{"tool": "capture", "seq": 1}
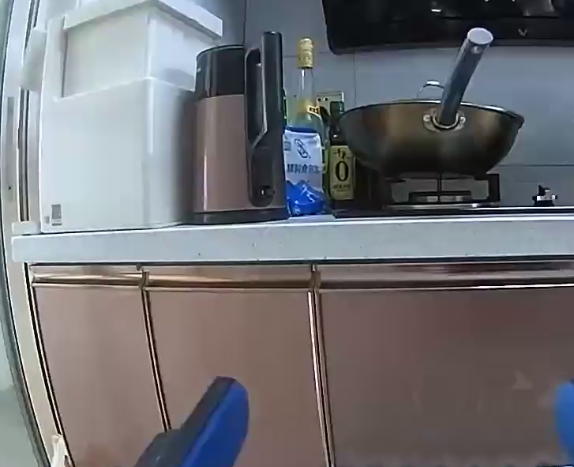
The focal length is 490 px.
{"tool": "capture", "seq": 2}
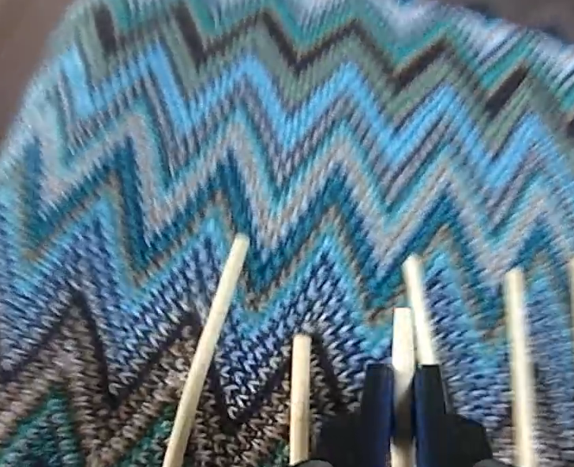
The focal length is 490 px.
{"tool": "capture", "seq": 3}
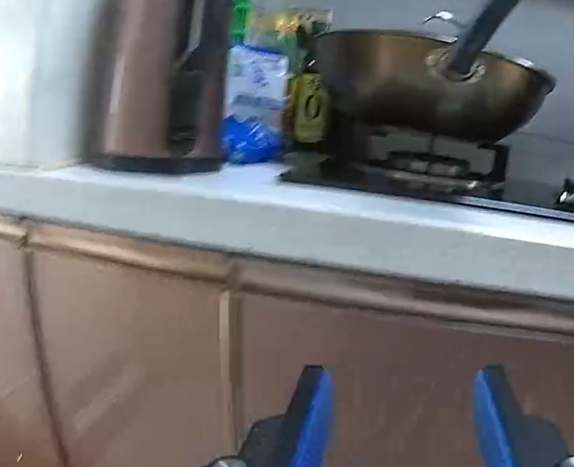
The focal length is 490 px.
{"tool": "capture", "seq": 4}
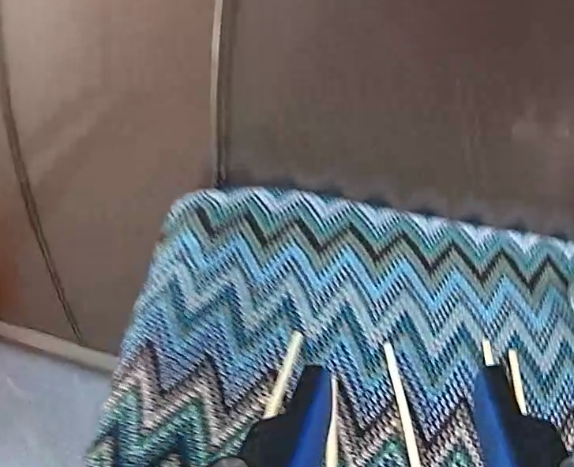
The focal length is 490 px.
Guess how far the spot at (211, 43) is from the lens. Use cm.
37.5 cm.

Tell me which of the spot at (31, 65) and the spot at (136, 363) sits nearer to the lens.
The spot at (136, 363).

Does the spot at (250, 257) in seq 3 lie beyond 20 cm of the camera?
Yes.

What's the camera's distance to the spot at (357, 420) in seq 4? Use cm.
28.4 cm.

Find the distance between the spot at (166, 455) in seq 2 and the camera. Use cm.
14.3 cm.

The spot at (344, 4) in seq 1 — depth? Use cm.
99.7 cm.

